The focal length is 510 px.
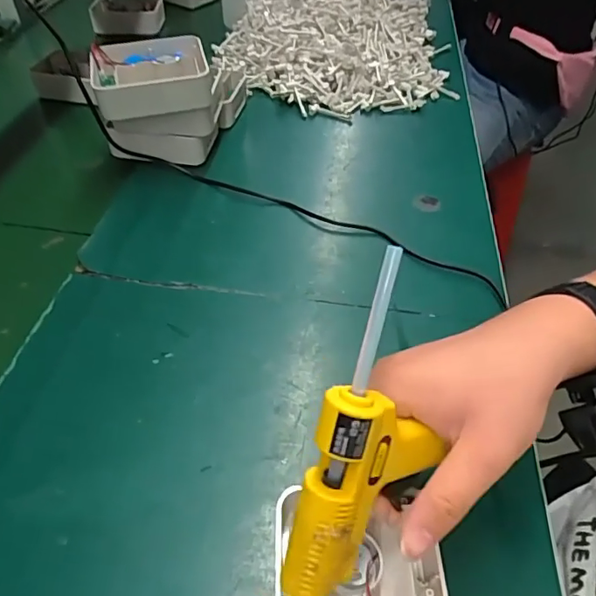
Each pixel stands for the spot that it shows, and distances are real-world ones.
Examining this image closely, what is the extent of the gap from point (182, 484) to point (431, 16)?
1.053 m

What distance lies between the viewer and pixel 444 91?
807 millimetres

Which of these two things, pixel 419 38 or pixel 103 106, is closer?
pixel 103 106

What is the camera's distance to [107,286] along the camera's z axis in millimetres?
502

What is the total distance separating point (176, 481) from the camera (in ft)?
1.219

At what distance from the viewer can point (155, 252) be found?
0.527 meters

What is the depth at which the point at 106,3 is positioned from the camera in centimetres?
100.6

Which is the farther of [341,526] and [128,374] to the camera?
[128,374]

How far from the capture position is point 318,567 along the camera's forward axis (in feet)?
0.838

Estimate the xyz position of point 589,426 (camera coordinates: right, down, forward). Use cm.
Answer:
(16.7, 7.4, 29.0)

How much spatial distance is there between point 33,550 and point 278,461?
0.174m

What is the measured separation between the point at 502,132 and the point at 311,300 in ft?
2.759

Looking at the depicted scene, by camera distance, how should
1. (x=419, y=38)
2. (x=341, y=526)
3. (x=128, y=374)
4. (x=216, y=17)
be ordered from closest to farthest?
(x=341, y=526), (x=128, y=374), (x=419, y=38), (x=216, y=17)

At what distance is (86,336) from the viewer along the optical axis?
460 millimetres

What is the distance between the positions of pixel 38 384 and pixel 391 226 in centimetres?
38.7

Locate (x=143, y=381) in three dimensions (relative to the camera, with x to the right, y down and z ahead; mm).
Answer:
(-131, 71, 431)

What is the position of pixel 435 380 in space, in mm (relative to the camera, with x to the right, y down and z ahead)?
(75, 45, 275)

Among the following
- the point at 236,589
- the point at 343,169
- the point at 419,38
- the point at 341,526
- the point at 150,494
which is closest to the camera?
the point at 341,526

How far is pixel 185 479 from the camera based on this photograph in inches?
14.70

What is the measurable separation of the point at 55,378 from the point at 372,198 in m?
0.394

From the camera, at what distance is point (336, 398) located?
0.246 m

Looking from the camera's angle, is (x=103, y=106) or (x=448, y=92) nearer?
(x=103, y=106)

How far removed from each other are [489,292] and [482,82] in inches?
33.48
